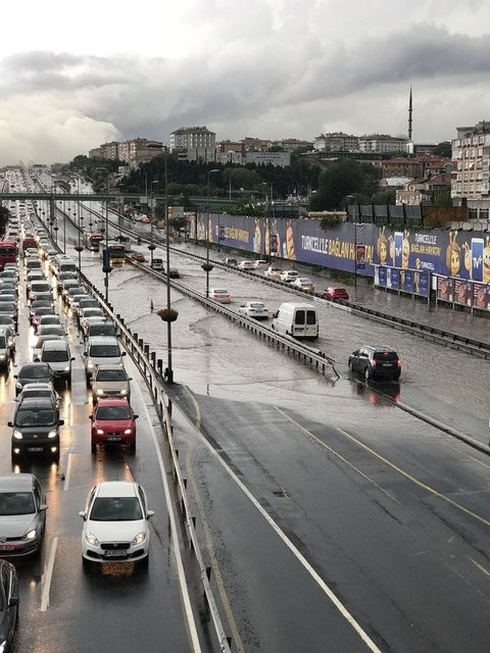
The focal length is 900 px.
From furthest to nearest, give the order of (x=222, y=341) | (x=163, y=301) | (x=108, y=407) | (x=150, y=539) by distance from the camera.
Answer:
(x=163, y=301), (x=222, y=341), (x=108, y=407), (x=150, y=539)

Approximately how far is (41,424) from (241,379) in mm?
14824

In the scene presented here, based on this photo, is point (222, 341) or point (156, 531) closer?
point (156, 531)

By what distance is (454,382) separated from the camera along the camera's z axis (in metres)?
38.7

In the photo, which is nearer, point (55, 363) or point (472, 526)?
point (472, 526)

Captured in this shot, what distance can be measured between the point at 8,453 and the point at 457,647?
1619 centimetres

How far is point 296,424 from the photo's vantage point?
30.4 metres

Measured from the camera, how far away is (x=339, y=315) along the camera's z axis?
61.8 metres

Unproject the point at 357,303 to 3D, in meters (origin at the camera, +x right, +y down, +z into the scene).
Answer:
(8.67, -1.77, 69.00)

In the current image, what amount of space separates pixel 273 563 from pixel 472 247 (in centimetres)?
4731

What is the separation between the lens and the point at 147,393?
118 feet

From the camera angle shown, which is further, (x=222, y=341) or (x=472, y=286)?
(x=472, y=286)

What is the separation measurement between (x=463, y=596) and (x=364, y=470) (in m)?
8.47

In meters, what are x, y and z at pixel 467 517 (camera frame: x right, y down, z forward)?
(5.10, 4.40, 20.61)

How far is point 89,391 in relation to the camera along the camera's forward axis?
121 feet

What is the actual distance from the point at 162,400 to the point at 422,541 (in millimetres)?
13643

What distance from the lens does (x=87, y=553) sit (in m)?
17.2

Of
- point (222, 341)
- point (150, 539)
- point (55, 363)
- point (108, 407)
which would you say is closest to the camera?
point (150, 539)

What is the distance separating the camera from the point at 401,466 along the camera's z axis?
82.0ft

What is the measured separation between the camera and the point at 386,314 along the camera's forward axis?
196ft

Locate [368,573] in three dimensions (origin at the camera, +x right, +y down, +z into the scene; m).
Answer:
(2.35, 4.73, 17.14)

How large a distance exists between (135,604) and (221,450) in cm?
1122

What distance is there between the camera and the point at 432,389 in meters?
37.1
